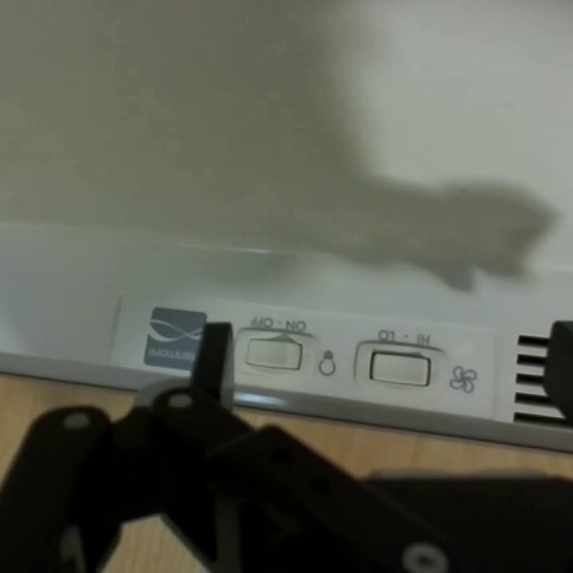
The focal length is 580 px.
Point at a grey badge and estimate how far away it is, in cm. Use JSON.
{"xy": [169, 339], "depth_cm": 22.7}
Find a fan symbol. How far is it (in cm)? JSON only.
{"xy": [462, 380], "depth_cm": 20.4}
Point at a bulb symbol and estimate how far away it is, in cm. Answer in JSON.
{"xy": [326, 363], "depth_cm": 21.4}
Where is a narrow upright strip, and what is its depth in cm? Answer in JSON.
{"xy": [345, 294], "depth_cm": 21.7}
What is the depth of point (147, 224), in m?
0.230
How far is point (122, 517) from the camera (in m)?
0.115
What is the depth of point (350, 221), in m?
0.206
